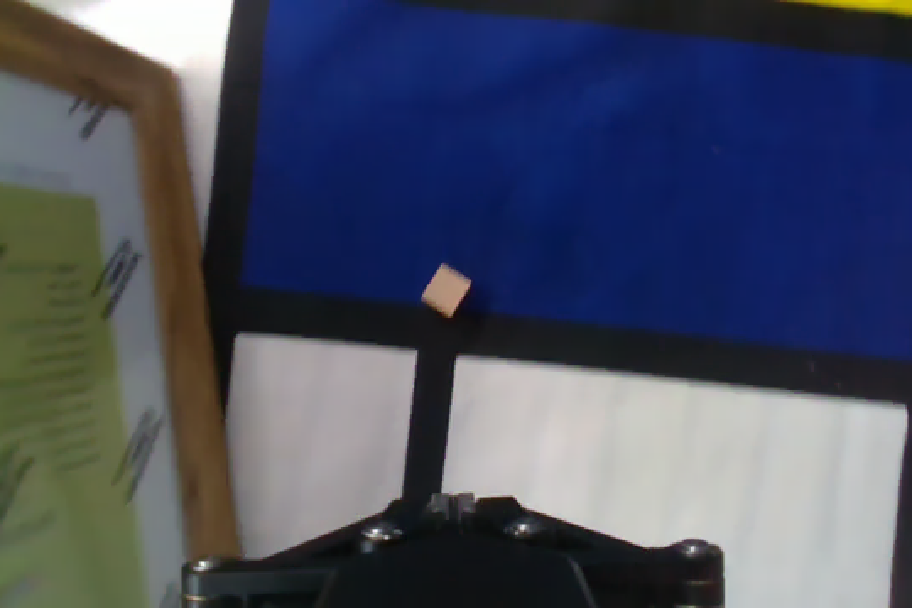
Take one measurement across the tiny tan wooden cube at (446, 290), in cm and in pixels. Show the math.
Real span ≈ 2.2 cm
Endpoints: (435, 308), (458, 272)
Span in the image = √((458 - 435)² + (308 - 272)²) = 43 px
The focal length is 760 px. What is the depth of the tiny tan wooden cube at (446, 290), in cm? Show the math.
Distance from the camera = focal length · real span / span in the image = 760 · 2.2 / 43 = 38.9 cm
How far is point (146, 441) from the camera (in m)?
0.356
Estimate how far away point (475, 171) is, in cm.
41.6
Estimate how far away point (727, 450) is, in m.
0.413
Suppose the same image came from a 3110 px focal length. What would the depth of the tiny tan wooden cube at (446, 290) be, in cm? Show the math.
Distance from the camera = focal length · real span / span in the image = 3110 · 2.2 / 43 = 159.1 cm
